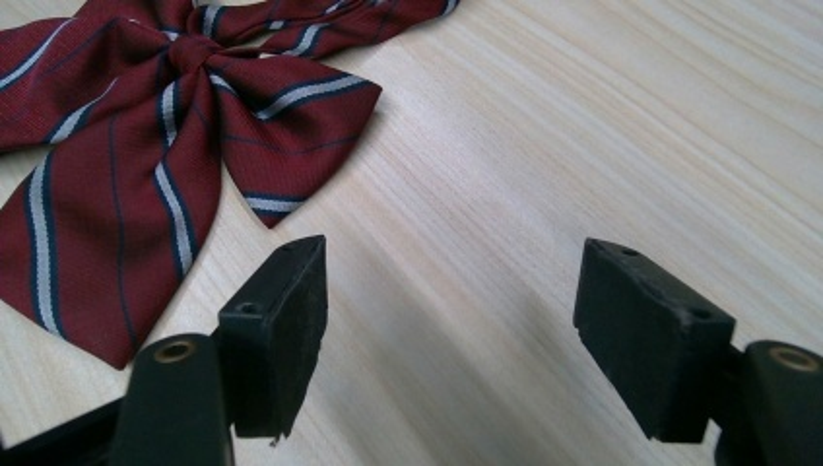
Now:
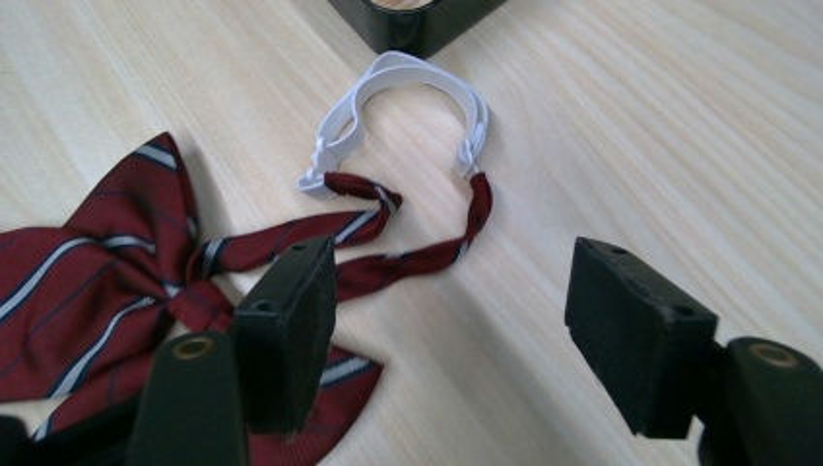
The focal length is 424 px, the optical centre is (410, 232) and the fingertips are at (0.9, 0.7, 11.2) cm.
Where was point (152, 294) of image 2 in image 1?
[154, 43]
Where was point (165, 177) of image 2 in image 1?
out of view
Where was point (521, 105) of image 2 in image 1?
out of view
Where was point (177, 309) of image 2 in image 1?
[177, 51]
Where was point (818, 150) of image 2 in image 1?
out of view
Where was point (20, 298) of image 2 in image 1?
[30, 64]
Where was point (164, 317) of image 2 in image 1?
[165, 66]
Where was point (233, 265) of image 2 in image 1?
[231, 30]
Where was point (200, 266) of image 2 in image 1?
[201, 24]
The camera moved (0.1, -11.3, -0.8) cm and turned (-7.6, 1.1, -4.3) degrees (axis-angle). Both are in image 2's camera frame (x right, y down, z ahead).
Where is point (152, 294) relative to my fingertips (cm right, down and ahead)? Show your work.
In image 1: (154, 43)
Lens distortion: small
Without the rotation = (154, 43) rotated by (7.6, -1.1, 4.3) degrees = (141, -53)
Disparity in y = -53 − 294 = -347 px
Pixels from centre = -53 − 232 = -285 px
Depth = (focal length × move down − pixels from centre × move ahead) ÷ disparity = (424 × (-11.3) − (-285) × (-0.8)) ÷ (-347) = (-4791.2 − 228) ÷ (-347) = -5019.2 ÷ (-347) = 14.5 cm
Right of the camera = (x − centre x) × depth ÷ focal length = (152 − 410) × 14.5 ÷ 424 = -8.8 cm
Down from the camera = (y − centre y) × depth ÷ focal length = (294 − 232) × 14.5 ÷ 424 = 2.1 cm
From the fingertips = (right, down, depth) − fingertips = (-8.8, 2.1, 14.5) − (0.9, 0.7, 11.2) = (-9.7, 1.4, 3.3) cm
Between the fingers? no
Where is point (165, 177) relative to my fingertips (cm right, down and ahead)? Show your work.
In image 1: out of view, so can't triangulate
Depth ≈ 15.1 cm
Right of the camera = (x − centre x) × depth ÷ focal length = (165 − 410) × 15.1 ÷ 424 = -8.7 cm
Down from the camera = (y − centre y) × depth ÷ focal length = (177 − 232) × 15.1 ÷ 424 = -2.0 cm
From the fingertips = (right, down, depth) − fingertips = (-8.7, -2.0, 15.1) − (0.9, 0.7, 11.2) = (-9.6, -2.7, 3.9) cm
Between the fingers? no
